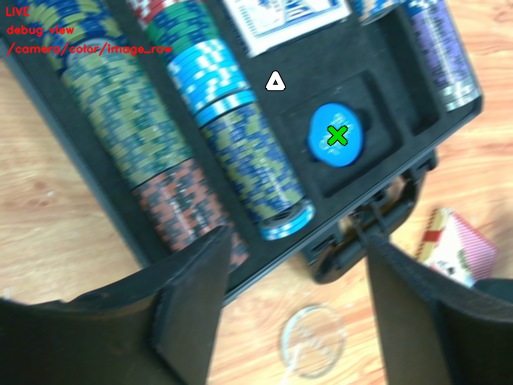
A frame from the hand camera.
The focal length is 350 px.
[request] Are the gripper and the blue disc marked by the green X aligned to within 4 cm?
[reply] No
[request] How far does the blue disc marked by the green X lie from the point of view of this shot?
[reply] Approximately 27.1 cm
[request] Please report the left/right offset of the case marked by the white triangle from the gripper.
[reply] Left 1.8 cm
